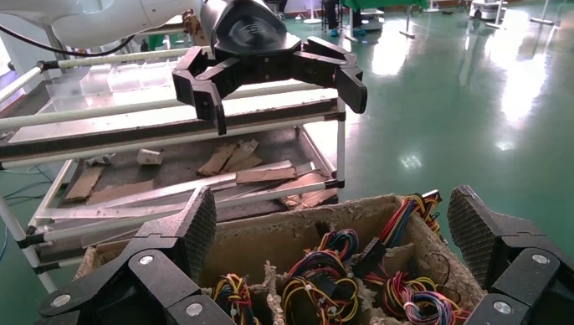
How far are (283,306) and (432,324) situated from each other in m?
0.147

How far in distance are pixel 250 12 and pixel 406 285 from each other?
1.053 feet

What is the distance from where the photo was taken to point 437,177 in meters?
2.106

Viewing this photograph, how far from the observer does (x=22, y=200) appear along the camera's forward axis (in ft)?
6.334

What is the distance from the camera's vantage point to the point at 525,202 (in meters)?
1.861

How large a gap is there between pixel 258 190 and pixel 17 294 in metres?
1.022

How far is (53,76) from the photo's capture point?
60.42 inches

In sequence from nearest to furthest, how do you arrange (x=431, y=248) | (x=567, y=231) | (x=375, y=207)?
1. (x=431, y=248)
2. (x=375, y=207)
3. (x=567, y=231)

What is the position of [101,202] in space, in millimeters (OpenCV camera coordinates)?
(-713, 154, 1433)

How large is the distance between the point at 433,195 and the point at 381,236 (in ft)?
0.279

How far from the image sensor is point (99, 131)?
1.063m

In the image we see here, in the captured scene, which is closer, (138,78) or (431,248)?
(431,248)

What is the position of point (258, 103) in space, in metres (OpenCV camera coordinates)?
(-0.088, -0.188, 1.183)

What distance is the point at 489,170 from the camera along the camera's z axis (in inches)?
84.08

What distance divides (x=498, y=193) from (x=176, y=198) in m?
1.675

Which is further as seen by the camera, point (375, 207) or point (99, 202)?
point (99, 202)

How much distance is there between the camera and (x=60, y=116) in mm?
1009

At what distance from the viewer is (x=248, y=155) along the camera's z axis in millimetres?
1664

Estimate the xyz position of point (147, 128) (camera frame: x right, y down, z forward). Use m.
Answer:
(-0.402, -0.097, 1.082)

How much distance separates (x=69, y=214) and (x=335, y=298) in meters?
1.283

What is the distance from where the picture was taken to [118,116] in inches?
44.82

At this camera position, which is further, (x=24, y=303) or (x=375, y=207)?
(x=24, y=303)

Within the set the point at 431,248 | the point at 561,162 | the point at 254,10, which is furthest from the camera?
the point at 561,162
